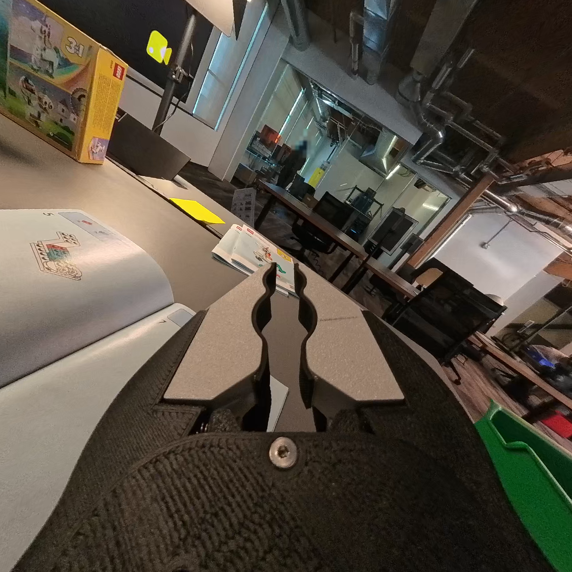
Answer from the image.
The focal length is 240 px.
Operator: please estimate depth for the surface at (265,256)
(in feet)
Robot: 1.4
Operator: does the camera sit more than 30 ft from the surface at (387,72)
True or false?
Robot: False.
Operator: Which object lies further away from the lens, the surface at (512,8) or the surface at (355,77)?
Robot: surface at (355,77)
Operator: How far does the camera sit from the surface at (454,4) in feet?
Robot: 7.0
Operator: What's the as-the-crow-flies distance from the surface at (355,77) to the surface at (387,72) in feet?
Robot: 1.7
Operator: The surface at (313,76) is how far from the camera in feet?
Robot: 14.0
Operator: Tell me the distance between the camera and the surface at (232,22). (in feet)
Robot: 1.8
